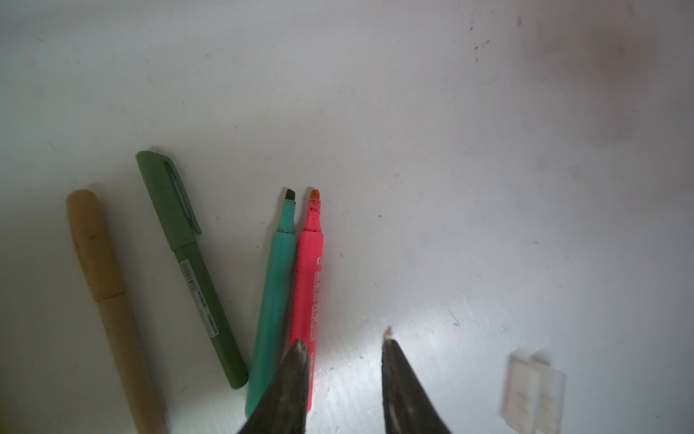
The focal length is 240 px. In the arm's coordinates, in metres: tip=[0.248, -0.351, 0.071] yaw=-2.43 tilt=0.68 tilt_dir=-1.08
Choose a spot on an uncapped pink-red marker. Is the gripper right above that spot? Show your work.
Uncapped pink-red marker: pixel (310, 285)
Spot straight below the gripper: (330, 320)
Gap right in the image ≈ -0.013 m
Gap up in the image ≈ 0.020 m
Image right, in the arm's axes = (cos(yaw), sin(yaw)) = (cos(-2.43), sin(-2.43)) = (-0.757, -0.653)
Image up, in the arm's axes = (-sin(yaw), cos(yaw)) = (0.653, -0.757)
Move = gap right × image right + gap up × image up = -0.013 × (-0.757, -0.653) + 0.020 × (0.653, -0.757) = (0.023, -0.007) m
New position = tip + move = (0.248, -0.351) + (0.023, -0.007) = (0.271, -0.358) m
Distance to move = √(0.023² + (-0.007)²) = 0.024 m
Lined up (within 0.02 m)? 0.024 ≥ 0.02, so no
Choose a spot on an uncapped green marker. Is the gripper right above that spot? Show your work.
Uncapped green marker: pixel (274, 300)
Spot straight below the gripper: (330, 320)
Gap right in the image ≈ -0.034 m
Gap up in the image ≈ 0.013 m
Image right, in the arm's axes = (cos(yaw), sin(yaw)) = (cos(-2.43), sin(-2.43)) = (-0.757, -0.653)
Image up, in the arm's axes = (-sin(yaw), cos(yaw)) = (0.653, -0.757)
Move = gap right × image right + gap up × image up = -0.034 × (-0.757, -0.653) + 0.013 × (0.653, -0.757) = (0.034, 0.012) m
New position = tip + move = (0.248, -0.351) + (0.034, 0.012) = (0.282, -0.339) m
Distance to move = √(0.034² + 0.012²) = 0.036 m
Lined up (within 0.02 m)? 0.036 ≥ 0.02, so no
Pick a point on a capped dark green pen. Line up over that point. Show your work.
Capped dark green pen: pixel (188, 263)
Spot straight below the gripper: (330, 320)
Gap right in the image ≈ -0.080 m
Gap up in the image ≈ 0.032 m
Image right, in the arm's axes = (cos(yaw), sin(yaw)) = (cos(-2.43), sin(-2.43)) = (-0.757, -0.653)
Image up, in the arm's axes = (-sin(yaw), cos(yaw)) = (0.653, -0.757)
Move = gap right × image right + gap up × image up = -0.080 × (-0.757, -0.653) + 0.032 × (0.653, -0.757) = (0.081, 0.028) m
New position = tip + move = (0.248, -0.351) + (0.081, 0.028) = (0.329, -0.323) m
Distance to move = √(0.081² + 0.028²) = 0.086 m
Already lined up (within 0.02 m)? 0.086 ≥ 0.02, so no
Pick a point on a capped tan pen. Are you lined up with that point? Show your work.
Capped tan pen: pixel (101, 293)
Spot straight below the gripper: (330, 320)
Gap right in the image ≈ -0.122 m
Gap up in the image ≈ 0.018 m
Image right, in the arm's axes = (cos(yaw), sin(yaw)) = (cos(-2.43), sin(-2.43)) = (-0.757, -0.653)
Image up, in the arm's axes = (-sin(yaw), cos(yaw)) = (0.653, -0.757)
Move = gap right × image right + gap up × image up = -0.122 × (-0.757, -0.653) + 0.018 × (0.653, -0.757) = (0.104, 0.066) m
New position = tip + move = (0.248, -0.351) + (0.104, 0.066) = (0.352, -0.285) m
Distance to move = √(0.104² + 0.066²) = 0.123 m
Lined up (within 0.02 m)? 0.123 ≥ 0.02, so no
